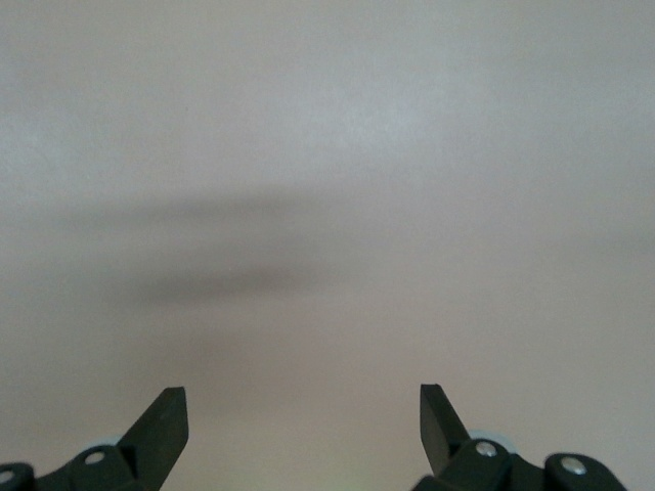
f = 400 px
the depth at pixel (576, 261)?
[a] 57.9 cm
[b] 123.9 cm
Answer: a
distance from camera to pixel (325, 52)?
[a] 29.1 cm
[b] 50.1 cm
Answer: b
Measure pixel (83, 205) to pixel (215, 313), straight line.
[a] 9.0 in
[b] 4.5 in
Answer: a
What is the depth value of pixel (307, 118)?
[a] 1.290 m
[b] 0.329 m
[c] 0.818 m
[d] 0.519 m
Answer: d
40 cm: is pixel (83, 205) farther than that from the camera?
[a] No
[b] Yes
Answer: b
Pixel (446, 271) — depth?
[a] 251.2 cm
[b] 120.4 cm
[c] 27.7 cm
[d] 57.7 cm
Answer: d
